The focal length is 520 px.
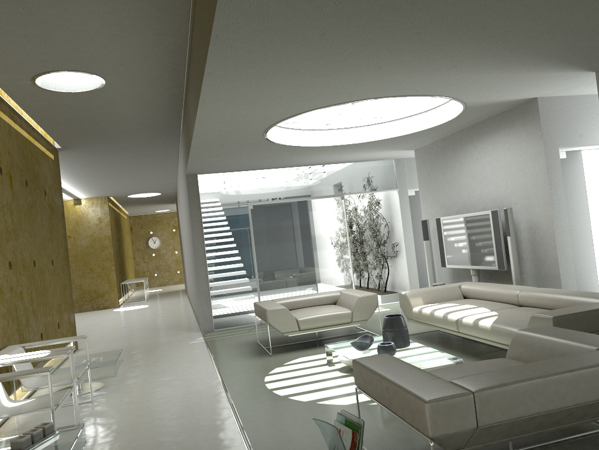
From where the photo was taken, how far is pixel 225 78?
13.4 ft

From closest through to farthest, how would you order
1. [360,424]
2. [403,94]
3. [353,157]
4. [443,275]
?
[360,424] < [403,94] < [443,275] < [353,157]

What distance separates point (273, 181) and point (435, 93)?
442 centimetres

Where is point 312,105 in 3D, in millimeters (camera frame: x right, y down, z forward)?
(127, -1203, 5241)

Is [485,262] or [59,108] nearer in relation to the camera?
[59,108]

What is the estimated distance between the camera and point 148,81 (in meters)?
5.75

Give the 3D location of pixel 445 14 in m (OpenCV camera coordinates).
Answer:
(0.94, -1.35, 3.33)

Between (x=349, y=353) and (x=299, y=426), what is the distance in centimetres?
139

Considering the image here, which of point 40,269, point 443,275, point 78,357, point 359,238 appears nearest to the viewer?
point 78,357

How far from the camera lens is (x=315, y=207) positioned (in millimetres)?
9396

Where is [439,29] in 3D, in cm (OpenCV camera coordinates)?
(97, -135, 358)

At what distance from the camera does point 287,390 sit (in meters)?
4.80

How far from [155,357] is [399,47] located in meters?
5.29

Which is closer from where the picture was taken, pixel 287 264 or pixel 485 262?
pixel 485 262

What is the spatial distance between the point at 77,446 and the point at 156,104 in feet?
14.8

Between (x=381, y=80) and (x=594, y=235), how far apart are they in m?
3.59

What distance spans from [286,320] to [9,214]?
3.34 metres

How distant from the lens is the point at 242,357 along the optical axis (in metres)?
6.48

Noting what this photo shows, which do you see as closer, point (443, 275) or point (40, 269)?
point (40, 269)

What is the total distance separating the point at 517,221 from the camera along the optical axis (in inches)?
259

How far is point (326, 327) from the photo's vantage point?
257 inches

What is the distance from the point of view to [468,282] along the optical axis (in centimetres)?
669

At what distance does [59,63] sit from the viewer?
16.3 feet
